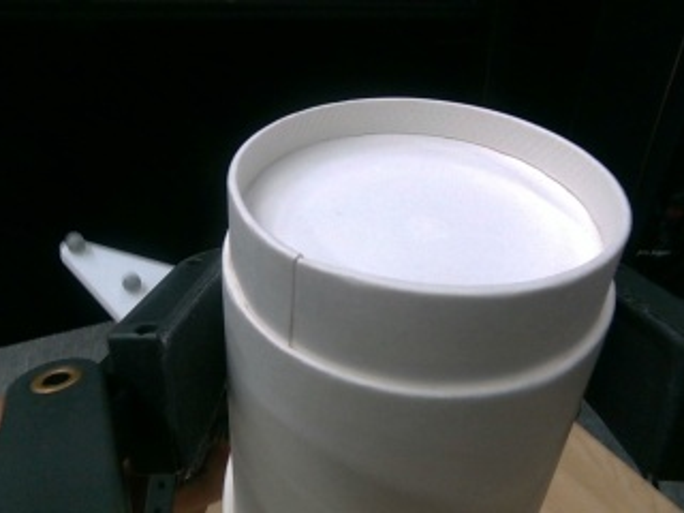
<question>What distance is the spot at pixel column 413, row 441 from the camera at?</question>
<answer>Seen from the camera, the spot at pixel column 413, row 441 lies at a depth of 63 millimeters.</answer>
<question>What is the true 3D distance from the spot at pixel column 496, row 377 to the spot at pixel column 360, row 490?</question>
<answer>A straight line from the spot at pixel column 496, row 377 to the spot at pixel column 360, row 490 would be 27 millimeters long.</answer>
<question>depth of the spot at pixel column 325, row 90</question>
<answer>The spot at pixel column 325, row 90 lies at roughly 1188 millimeters from the camera.</answer>
